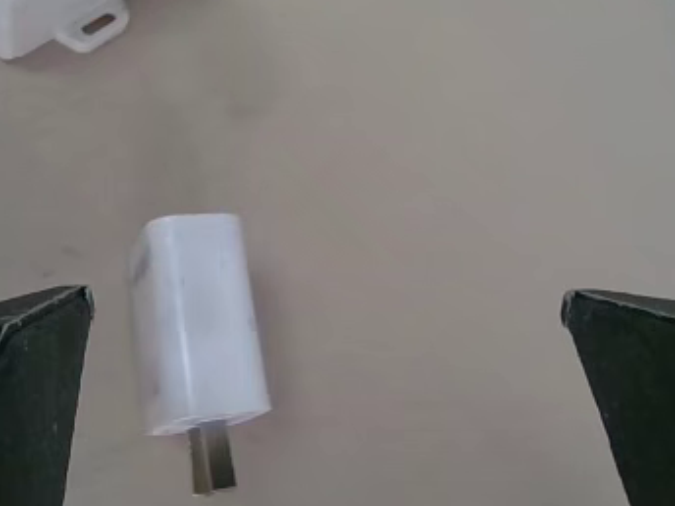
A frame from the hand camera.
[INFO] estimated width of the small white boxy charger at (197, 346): 1.1 inches
